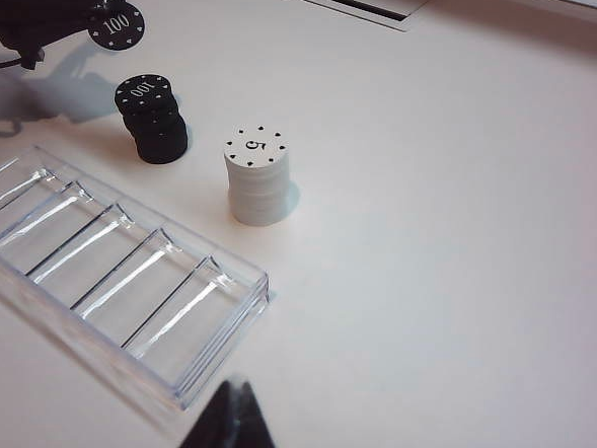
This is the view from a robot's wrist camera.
### What translation, sideways and vertical only, points the jaws at the chip at pixel (x=118, y=27)? Tell me briefly.
Approximately 10.9 cm to the left and 1.7 cm up.

### Where does the box at pixel (x=101, y=267) sit, left or right, with respect to the gripper? Tell me briefly.
Easy: left.

### In the direction the gripper is pointing, how far off is the chip at pixel (x=118, y=27)? Answer in a sentence.
It's 27.7 cm.

### Robot, how far forward along the approach axis is the box at pixel (x=101, y=267) from your fingertips? Tell me briefly.
Looks like 16.2 cm.

